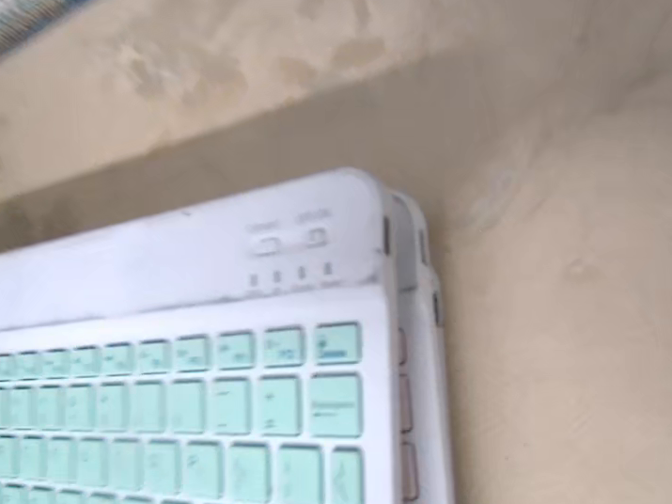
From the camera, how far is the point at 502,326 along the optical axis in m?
0.18

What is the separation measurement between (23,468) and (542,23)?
226 millimetres

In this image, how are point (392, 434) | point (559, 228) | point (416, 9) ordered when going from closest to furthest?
point (392, 434)
point (559, 228)
point (416, 9)

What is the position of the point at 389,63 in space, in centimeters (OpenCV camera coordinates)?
(1.6, -5.3, 21.4)

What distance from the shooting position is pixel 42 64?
31.8 cm

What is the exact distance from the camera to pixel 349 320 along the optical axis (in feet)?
0.53

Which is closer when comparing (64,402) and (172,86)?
(64,402)

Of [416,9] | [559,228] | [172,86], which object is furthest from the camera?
[172,86]

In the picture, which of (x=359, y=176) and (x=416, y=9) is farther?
(x=416, y=9)

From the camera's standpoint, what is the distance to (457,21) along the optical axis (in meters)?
0.20

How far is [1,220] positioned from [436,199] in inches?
9.34

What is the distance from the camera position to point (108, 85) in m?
0.29

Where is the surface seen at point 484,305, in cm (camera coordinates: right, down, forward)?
(4.2, 1.5, 18.3)

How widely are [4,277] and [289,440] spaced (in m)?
0.15

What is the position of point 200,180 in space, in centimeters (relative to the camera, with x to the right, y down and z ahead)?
(-5.3, -2.4, 25.1)

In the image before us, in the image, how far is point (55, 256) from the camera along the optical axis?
0.23m

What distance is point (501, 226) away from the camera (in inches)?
7.26

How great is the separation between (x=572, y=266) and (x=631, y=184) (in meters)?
0.02

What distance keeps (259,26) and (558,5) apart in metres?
0.11

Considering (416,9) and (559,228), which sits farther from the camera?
(416,9)

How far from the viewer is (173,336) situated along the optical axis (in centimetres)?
19.5

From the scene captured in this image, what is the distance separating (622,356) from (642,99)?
0.06 metres

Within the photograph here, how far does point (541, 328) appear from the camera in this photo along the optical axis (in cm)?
17.3
